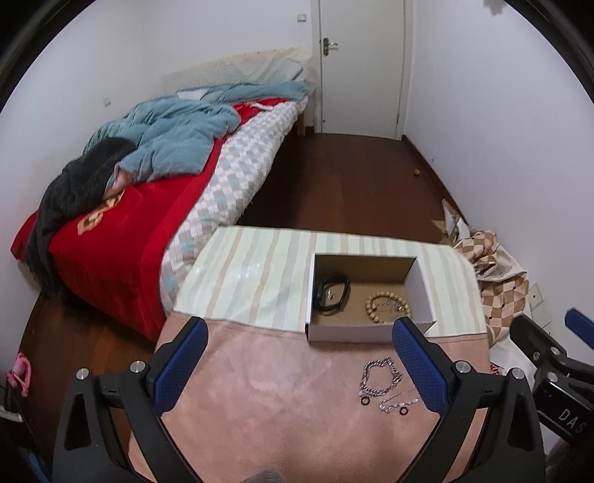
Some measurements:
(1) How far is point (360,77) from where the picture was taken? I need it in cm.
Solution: around 161.6 centimeters
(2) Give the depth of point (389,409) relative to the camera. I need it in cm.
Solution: around 24.0 centimeters
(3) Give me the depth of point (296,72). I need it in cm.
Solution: around 152.5 centimeters
